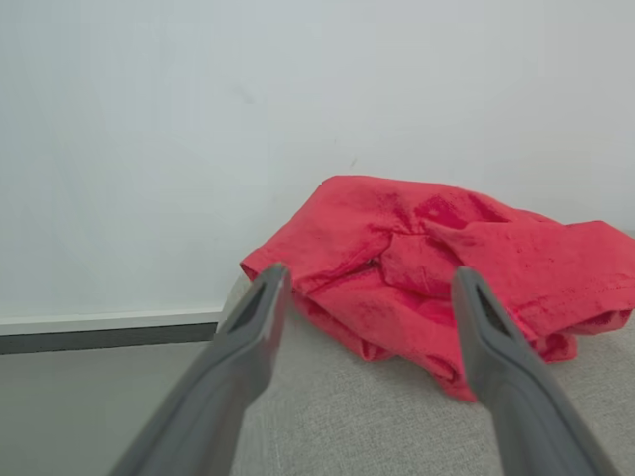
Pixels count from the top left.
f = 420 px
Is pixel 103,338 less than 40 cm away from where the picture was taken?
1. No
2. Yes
1. No
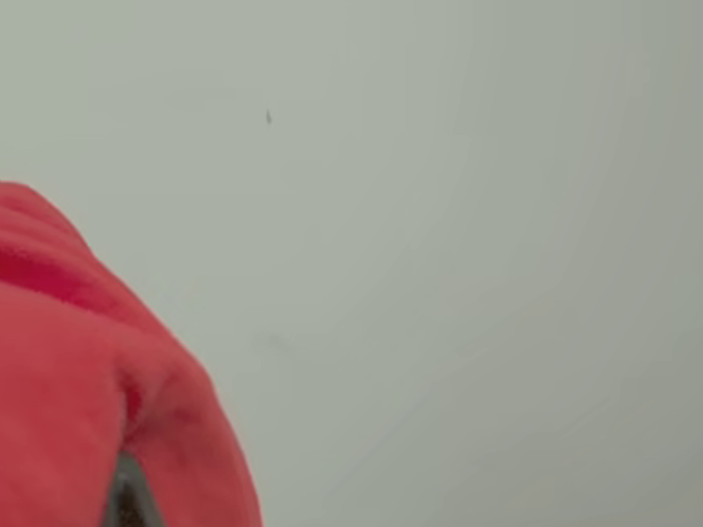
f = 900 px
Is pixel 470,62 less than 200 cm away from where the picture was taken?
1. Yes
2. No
1. Yes
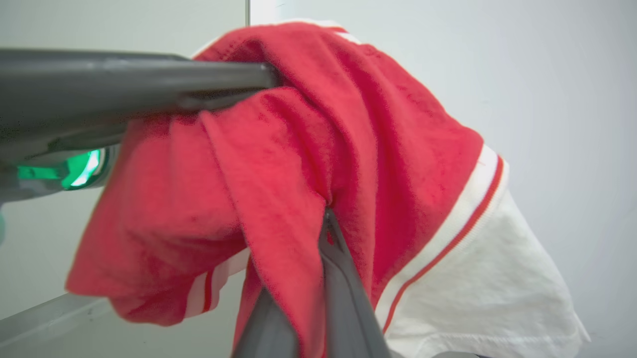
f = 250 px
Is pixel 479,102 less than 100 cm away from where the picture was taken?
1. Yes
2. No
1. Yes
